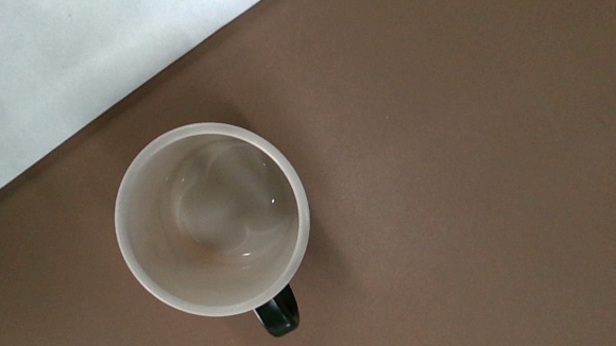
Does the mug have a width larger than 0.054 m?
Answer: yes
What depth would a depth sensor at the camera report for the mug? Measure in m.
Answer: Close to 0.284 m.
